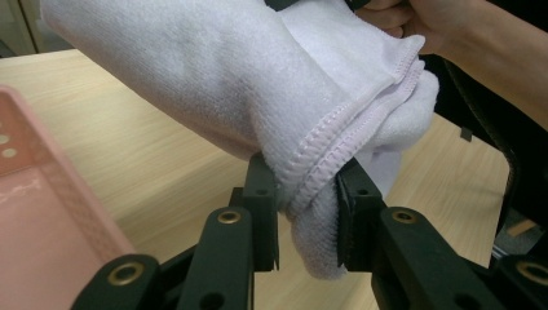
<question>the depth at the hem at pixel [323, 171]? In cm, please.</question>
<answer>8.7 cm</answer>
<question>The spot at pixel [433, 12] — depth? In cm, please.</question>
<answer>21.6 cm</answer>
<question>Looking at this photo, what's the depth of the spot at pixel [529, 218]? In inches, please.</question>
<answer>48.6 in</answer>
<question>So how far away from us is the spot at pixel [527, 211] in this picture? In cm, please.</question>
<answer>120.6 cm</answer>
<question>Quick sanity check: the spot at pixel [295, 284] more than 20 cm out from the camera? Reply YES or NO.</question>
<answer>YES</answer>
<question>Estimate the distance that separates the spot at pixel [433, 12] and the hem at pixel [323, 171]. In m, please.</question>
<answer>0.204 m</answer>
